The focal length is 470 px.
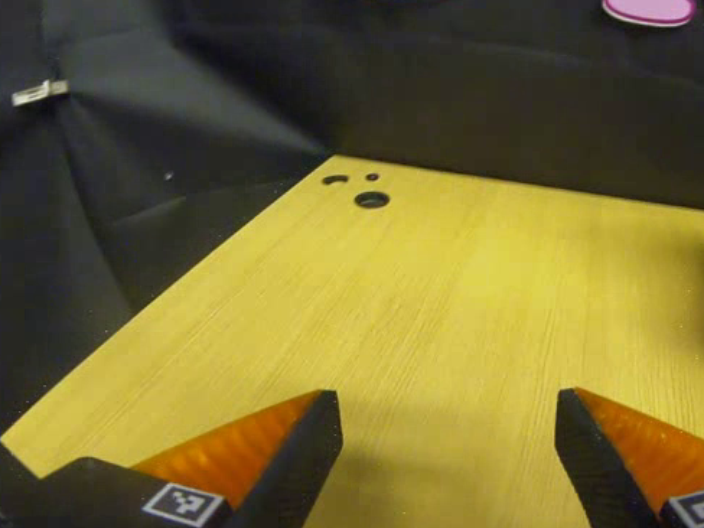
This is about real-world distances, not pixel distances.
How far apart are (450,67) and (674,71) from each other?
1.012ft

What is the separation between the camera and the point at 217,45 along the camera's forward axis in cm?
69.5

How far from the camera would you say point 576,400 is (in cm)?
13.9

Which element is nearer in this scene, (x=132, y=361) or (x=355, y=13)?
(x=132, y=361)

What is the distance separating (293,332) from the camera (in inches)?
18.97

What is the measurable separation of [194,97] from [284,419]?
0.767 metres

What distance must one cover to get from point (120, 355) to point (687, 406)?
568 millimetres

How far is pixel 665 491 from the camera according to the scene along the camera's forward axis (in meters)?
0.079

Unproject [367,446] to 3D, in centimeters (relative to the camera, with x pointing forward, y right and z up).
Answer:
(36.0, 0.6, -17.3)

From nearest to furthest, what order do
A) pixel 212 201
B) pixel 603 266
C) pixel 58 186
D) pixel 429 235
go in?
pixel 603 266
pixel 429 235
pixel 58 186
pixel 212 201

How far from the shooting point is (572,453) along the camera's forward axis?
128 mm

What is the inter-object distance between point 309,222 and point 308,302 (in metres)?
0.188

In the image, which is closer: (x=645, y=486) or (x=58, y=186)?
(x=645, y=486)

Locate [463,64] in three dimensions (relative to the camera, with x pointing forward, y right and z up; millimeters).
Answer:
(560, 145, 308)

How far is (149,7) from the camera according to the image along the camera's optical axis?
653 mm

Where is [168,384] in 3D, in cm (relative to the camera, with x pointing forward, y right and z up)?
(42.3, -18.5, -13.8)

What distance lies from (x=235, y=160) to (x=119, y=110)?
9.85 inches

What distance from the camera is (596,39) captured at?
44.9cm

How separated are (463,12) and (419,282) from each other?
1.306 ft

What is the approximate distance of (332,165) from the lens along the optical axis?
84.7cm

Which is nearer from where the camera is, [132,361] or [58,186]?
[132,361]

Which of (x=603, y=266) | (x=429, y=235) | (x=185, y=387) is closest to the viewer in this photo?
(x=185, y=387)

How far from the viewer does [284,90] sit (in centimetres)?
72.2
